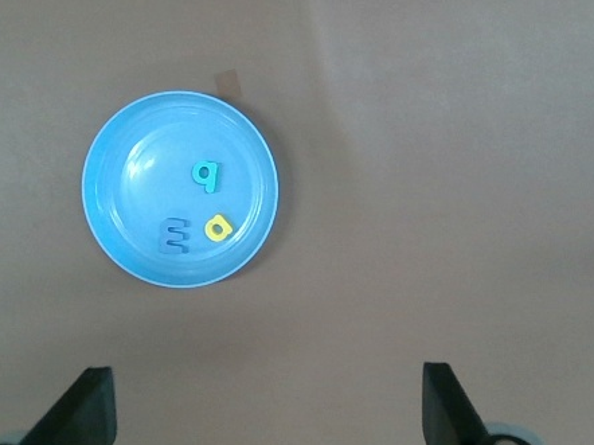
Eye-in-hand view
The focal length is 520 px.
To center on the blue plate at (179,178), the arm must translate left.
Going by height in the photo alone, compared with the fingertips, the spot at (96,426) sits lower.
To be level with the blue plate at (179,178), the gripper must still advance 38.0 centimetres.
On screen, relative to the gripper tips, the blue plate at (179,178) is higher.
